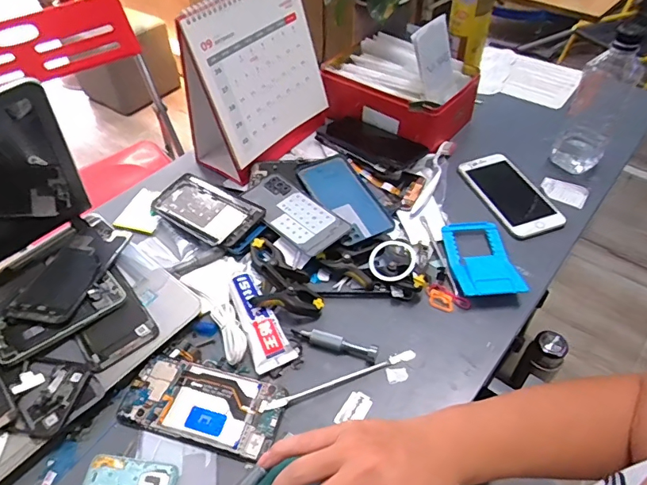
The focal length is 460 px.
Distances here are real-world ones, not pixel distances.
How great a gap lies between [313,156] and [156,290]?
31.2 centimetres

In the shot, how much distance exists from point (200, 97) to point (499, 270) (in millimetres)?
431

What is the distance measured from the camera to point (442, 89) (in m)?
0.693

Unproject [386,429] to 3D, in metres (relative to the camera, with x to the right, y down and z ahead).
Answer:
(0.052, 0.155, 0.382)

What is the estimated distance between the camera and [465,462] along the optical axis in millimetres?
382

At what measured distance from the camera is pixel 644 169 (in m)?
1.716

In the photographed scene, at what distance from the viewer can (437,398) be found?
0.457 meters

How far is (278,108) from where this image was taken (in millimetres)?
680

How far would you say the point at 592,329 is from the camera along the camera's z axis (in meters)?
1.311

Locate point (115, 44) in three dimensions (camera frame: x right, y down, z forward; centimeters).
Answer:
(-49.0, -46.6, 108.3)

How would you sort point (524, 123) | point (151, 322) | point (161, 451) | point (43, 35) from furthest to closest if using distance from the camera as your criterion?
1. point (43, 35)
2. point (524, 123)
3. point (151, 322)
4. point (161, 451)

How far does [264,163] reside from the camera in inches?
26.28

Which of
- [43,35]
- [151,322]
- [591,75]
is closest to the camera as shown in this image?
[151,322]

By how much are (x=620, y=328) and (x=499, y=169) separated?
92.2 centimetres

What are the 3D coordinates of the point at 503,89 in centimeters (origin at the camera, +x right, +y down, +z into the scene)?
(32.0, -27.3, 81.9)

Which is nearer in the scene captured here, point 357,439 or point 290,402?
point 357,439

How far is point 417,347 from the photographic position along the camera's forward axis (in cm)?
49.1

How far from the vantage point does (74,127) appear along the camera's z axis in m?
2.139

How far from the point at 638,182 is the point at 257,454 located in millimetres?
1775

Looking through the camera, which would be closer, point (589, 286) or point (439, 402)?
point (439, 402)

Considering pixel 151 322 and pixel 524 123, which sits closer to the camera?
pixel 151 322

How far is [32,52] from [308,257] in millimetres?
916

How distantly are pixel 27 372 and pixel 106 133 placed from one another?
6.343 feet
